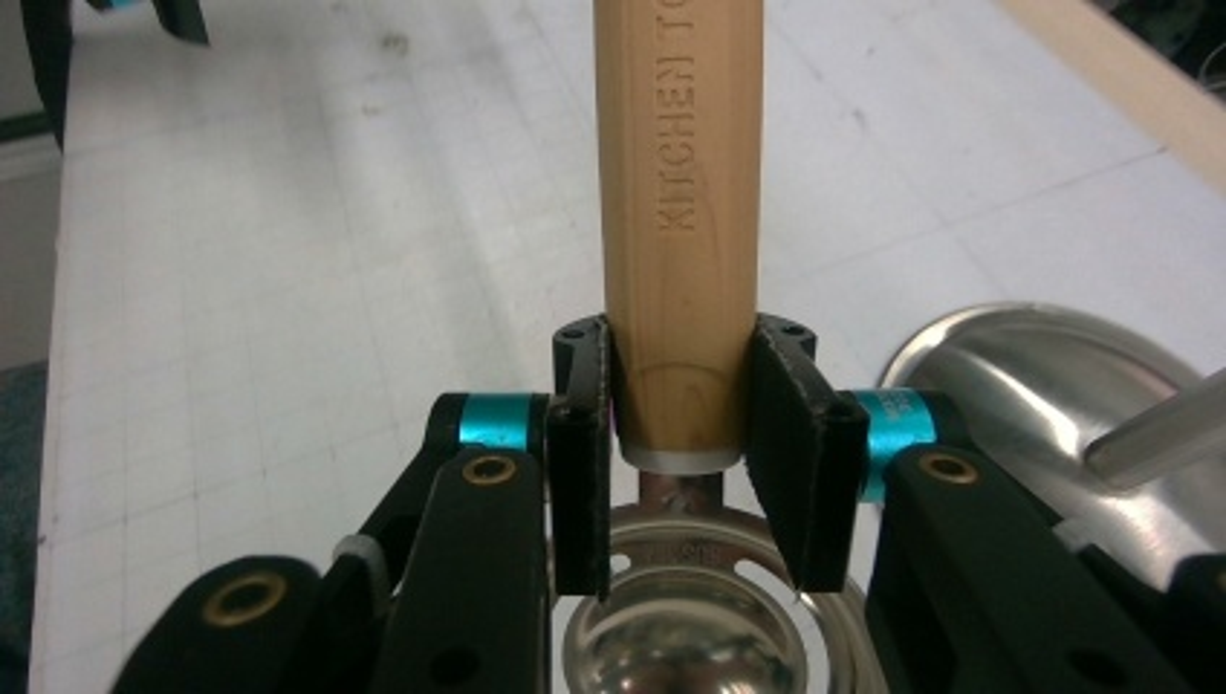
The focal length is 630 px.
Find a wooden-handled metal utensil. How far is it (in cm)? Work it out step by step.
Pixel: (680, 174)
Edge pixels: (602, 237), (756, 237)
Apparent size = 756 - 602 = 154 px
True size ≈ 2.3 cm
Depth = focal length * true size / apparent size = 630 * 2.3 / 154 = 9.4 cm
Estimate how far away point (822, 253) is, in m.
0.27
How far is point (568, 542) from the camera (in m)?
0.07
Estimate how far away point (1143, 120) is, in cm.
31.2
